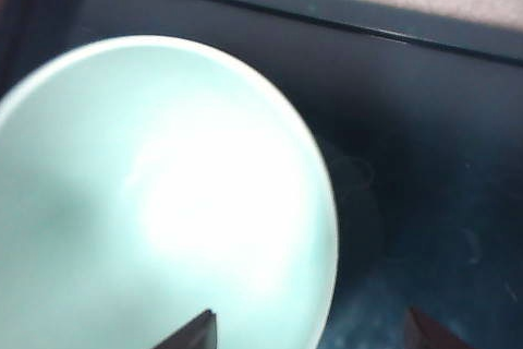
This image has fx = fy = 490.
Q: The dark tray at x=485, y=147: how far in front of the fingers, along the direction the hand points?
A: 0.063 metres more.
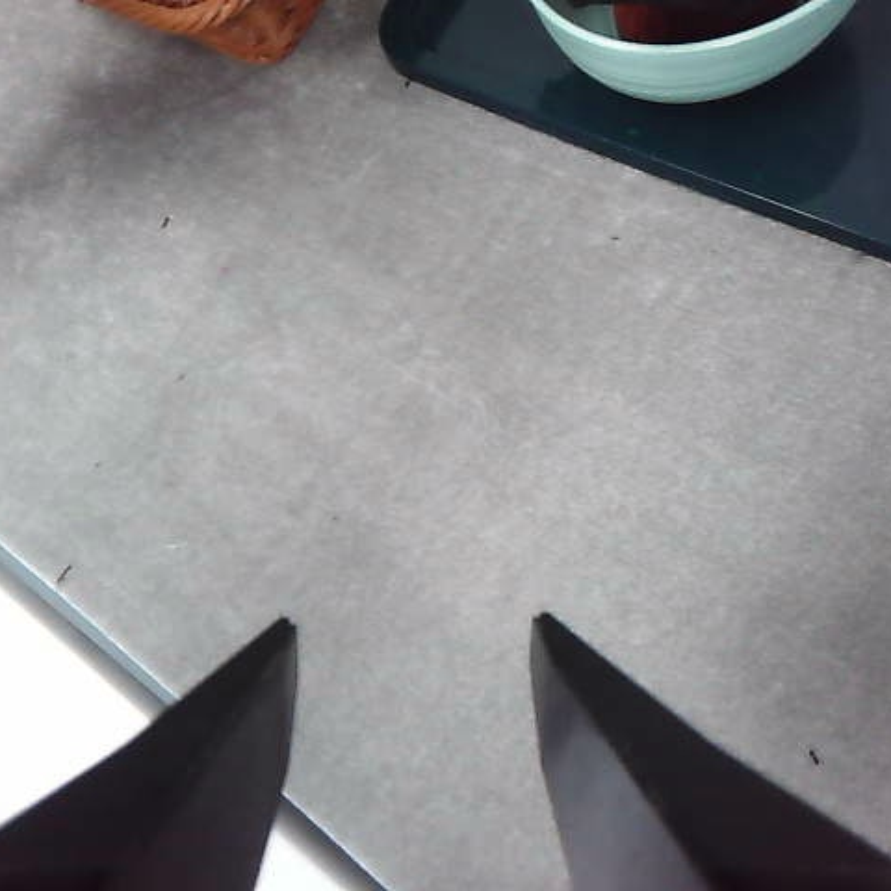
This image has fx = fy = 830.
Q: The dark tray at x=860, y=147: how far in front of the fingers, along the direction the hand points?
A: 0.193 metres more.
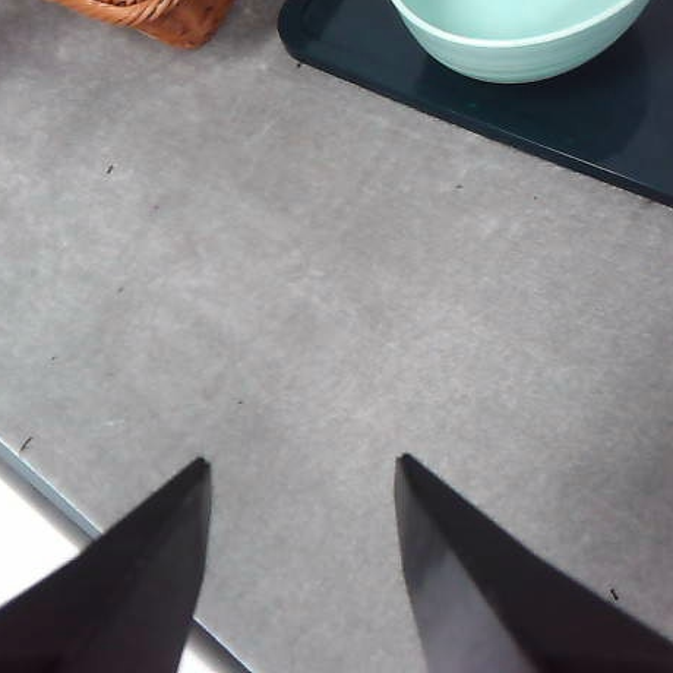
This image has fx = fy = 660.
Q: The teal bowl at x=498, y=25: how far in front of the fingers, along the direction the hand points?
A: 0.247 metres more.
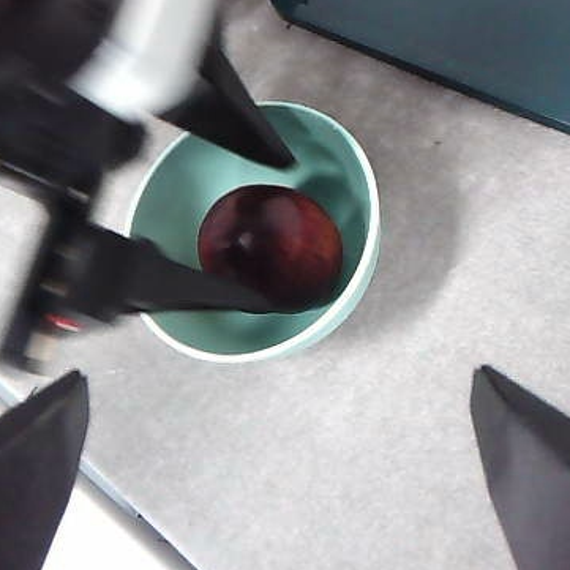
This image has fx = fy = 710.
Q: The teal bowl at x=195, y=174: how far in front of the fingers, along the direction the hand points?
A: 0.228 metres more.
